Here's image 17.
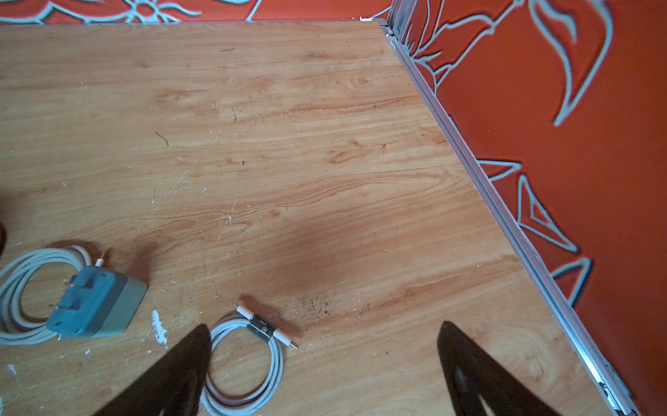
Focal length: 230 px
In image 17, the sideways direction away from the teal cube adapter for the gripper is right.
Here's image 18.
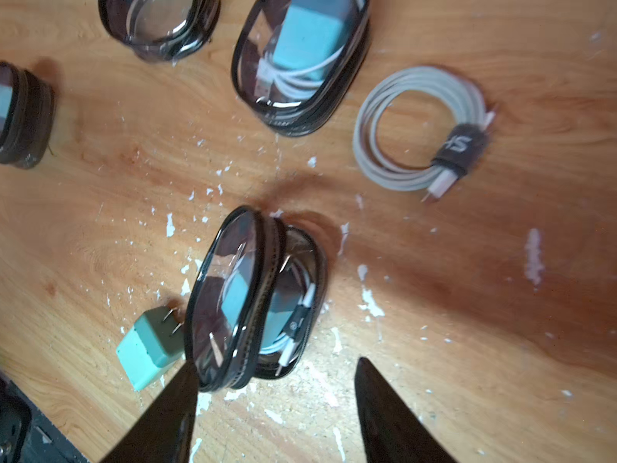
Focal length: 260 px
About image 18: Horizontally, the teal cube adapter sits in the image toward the left.
